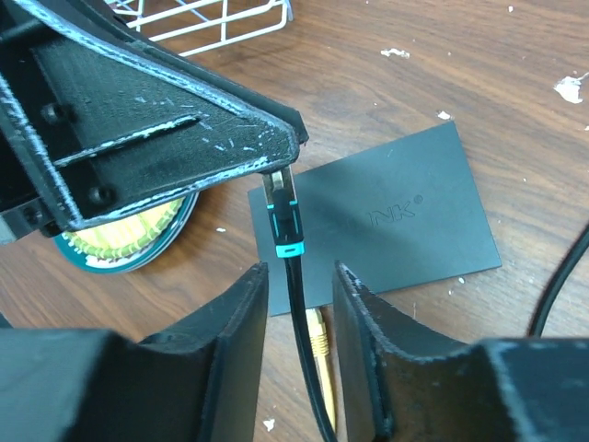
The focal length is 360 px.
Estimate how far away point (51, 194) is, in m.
0.114
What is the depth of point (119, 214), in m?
0.124
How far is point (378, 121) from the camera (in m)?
0.285
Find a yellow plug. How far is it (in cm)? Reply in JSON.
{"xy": [316, 322], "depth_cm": 26.1}
